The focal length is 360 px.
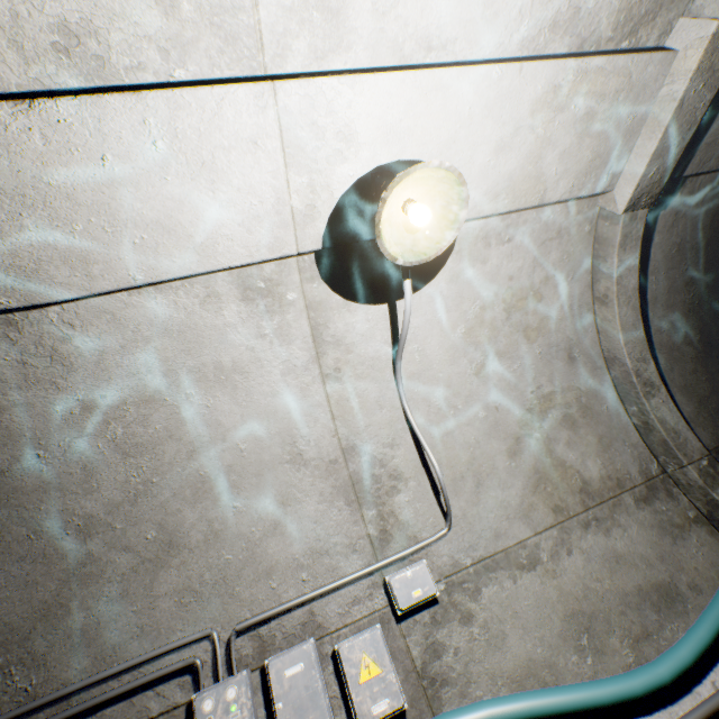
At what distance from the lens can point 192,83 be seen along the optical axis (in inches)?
59.8

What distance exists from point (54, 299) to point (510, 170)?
8.80ft

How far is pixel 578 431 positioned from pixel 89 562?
365cm

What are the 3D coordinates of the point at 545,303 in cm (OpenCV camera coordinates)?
(158, -47, 305)

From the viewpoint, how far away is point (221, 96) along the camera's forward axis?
152 centimetres

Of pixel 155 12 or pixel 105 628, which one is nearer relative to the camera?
pixel 155 12

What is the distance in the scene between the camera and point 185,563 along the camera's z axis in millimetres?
2299

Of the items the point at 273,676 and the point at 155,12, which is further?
the point at 273,676

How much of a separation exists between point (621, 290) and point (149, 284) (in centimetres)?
351

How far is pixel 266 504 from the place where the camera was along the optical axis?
2463mm

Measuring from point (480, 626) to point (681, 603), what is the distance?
139 cm

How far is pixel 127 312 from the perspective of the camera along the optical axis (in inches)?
80.7

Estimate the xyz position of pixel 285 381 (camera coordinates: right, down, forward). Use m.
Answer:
(-0.51, 0.15, 2.50)

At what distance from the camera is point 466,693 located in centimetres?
212

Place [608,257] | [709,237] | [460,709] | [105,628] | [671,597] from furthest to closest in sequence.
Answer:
[709,237] > [608,257] > [671,597] > [105,628] > [460,709]

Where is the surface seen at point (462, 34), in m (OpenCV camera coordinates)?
(0.51, -1.60, 1.77)

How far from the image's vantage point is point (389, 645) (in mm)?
2246

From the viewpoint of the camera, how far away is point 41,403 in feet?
6.77

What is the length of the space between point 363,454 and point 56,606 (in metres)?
2.02

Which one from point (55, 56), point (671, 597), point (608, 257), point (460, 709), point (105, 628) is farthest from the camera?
point (608, 257)

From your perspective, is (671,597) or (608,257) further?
(608,257)

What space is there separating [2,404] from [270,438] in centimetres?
148

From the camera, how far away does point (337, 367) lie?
8.51 feet
